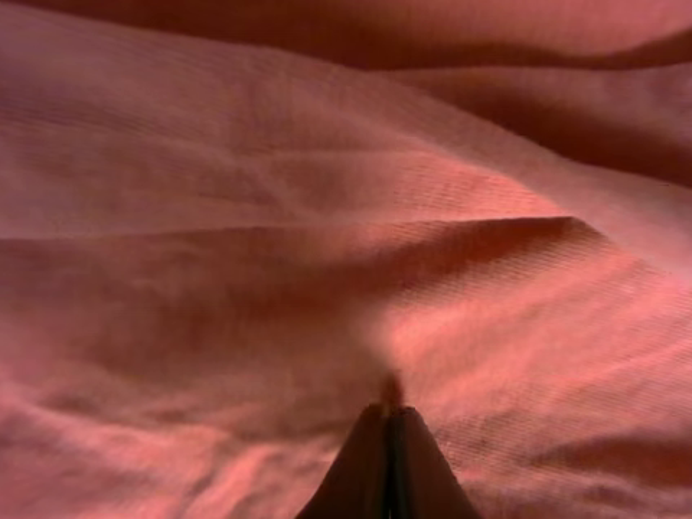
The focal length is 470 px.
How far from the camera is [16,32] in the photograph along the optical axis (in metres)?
0.079

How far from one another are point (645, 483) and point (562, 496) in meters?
0.020

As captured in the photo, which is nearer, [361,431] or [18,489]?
[361,431]

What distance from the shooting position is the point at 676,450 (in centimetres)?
10.3

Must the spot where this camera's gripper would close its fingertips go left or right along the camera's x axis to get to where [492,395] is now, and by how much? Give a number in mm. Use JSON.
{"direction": "right", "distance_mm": 24}

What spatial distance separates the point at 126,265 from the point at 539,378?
0.291ft

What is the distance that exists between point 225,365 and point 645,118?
93mm

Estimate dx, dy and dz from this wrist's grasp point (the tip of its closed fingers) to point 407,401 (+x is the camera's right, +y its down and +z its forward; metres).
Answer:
(0.005, -0.004, 0.006)

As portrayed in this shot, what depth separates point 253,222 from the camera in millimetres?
89

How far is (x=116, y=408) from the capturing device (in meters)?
0.105

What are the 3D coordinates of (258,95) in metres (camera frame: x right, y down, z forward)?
(-0.014, -0.027, 0.079)

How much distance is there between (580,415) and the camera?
102mm

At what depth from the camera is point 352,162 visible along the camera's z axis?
0.083m

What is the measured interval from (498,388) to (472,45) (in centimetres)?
6.9

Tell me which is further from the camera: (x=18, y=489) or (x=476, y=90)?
(x=18, y=489)

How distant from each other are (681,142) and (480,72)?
0.038 meters

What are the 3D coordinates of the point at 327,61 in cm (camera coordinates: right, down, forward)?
(-0.3, -3.3, 7.8)

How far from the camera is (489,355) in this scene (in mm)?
97

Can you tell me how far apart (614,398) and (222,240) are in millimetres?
92

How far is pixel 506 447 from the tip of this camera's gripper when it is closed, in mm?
31

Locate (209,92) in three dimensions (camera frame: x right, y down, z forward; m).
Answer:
(-0.022, -0.028, 0.080)

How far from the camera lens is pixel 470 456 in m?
0.105

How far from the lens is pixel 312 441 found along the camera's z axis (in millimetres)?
107

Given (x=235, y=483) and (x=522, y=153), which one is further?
(x=235, y=483)

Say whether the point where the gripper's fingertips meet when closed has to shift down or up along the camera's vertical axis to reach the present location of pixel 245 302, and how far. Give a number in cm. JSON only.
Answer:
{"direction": "up", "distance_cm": 2.6}
